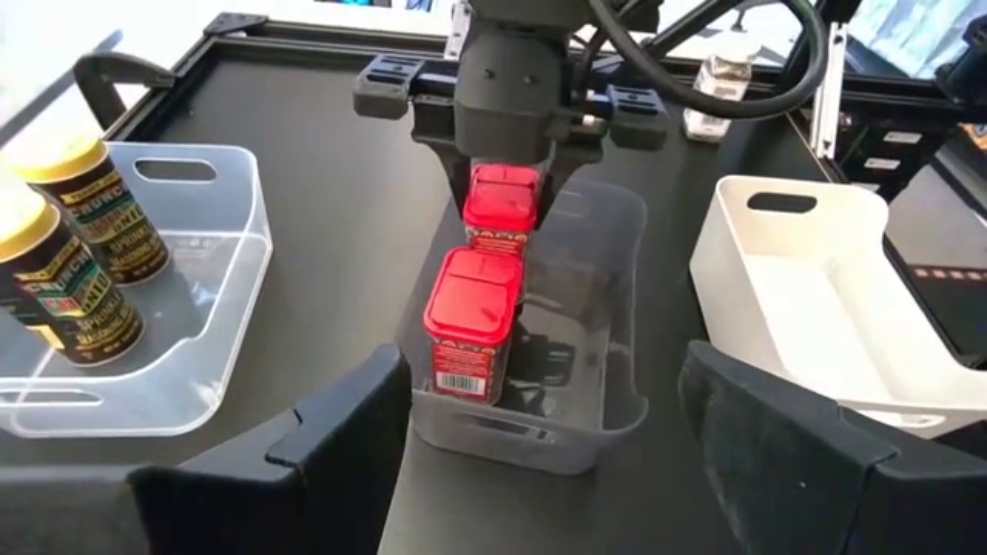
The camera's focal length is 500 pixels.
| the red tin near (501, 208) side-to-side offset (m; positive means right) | -0.009 |
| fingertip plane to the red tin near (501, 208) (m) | 0.215 |
